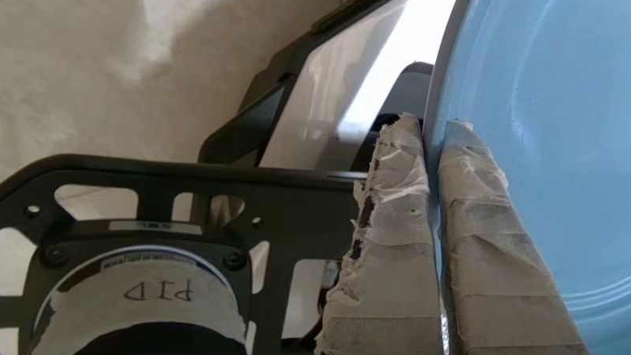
The white label at (140, 292) appears at a camera distance of 23 centimeters.
Of point (580, 164) and point (518, 36), the camera is farther from point (580, 164).
When point (260, 177) and point (168, 127) are compared by camera distance, the farther is point (168, 127).
In the depth comparison of point (532, 20) and point (111, 177), the closer one is point (532, 20).
Point (46, 238) sits 26 centimeters from the camera.
